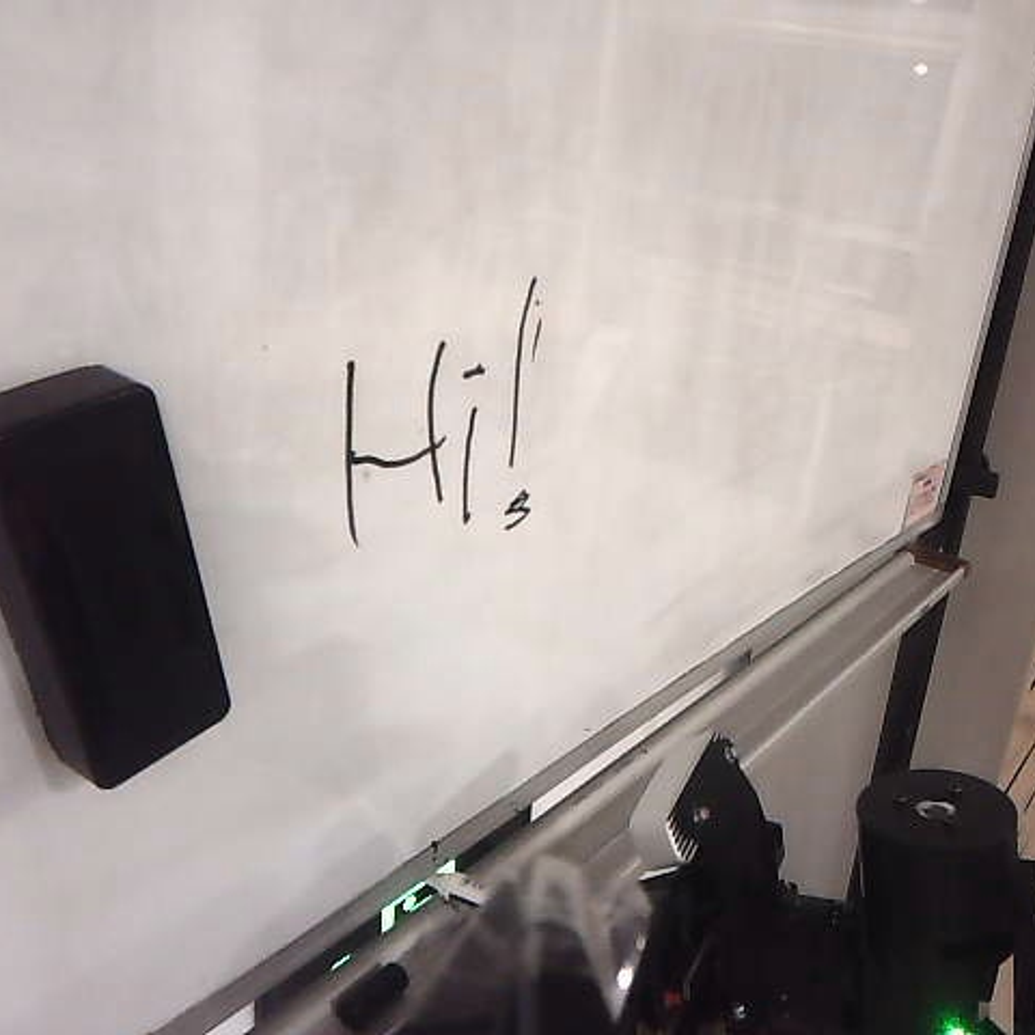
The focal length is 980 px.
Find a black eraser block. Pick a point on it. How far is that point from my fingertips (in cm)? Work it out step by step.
Where the fingertips would meet: at (521, 912), depth ≈ 9.5 cm
Black eraser block: at (85, 568), depth ≈ 27.9 cm
Ahead = object depth - fingertip depth = 27.9 - 9.5 = 18.4 cm
Right of the fingertips ≈ -14.2 cm
Down from the fingertips ≈ -2.4 cm
Distance = sqrt(ahead^2 + right^2 + down^2) = sqrt(18.4^2 + (-14.2)^2 + (-2.4)^2) = 23.4 cm
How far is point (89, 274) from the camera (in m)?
0.279
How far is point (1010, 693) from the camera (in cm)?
120.7
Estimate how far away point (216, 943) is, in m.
0.410
